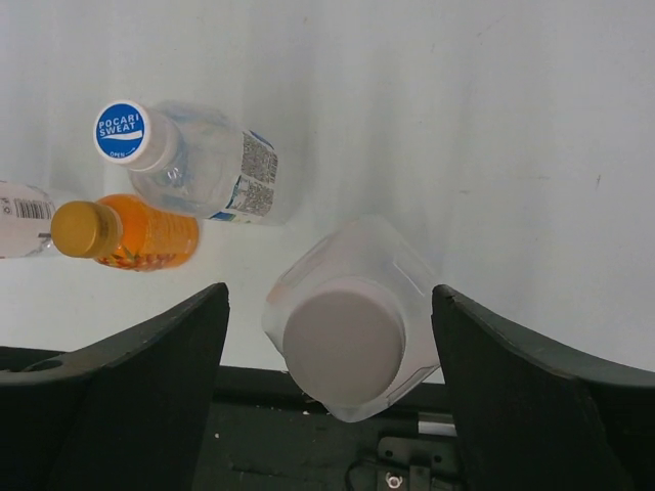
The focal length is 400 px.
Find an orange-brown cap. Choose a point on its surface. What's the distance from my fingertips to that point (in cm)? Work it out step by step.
Where the fingertips would meet: pixel (328, 293), depth ~ 14.9 cm
Orange-brown cap: pixel (80, 228), depth ~ 27.2 cm
Ahead = object depth - fingertip depth = 27.2 - 14.9 = 12.3 cm
Right of the fingertips ~ -17.1 cm
Down from the fingertips ~ -3.0 cm
Straight-line distance = sqrt(ahead**2 + right**2 + down**2) = sqrt(12.3**2 + (-17.1)**2 + (-3.0)**2) = 21.3 cm
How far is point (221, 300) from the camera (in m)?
0.141
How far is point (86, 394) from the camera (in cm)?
6.4
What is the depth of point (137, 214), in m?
0.306
